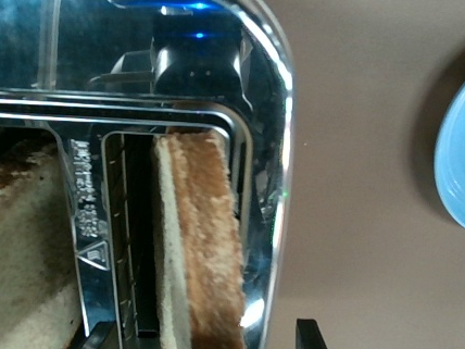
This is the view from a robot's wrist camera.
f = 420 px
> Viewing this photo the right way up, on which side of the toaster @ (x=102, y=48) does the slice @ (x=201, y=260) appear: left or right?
right
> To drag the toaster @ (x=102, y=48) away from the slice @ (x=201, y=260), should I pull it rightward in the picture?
no
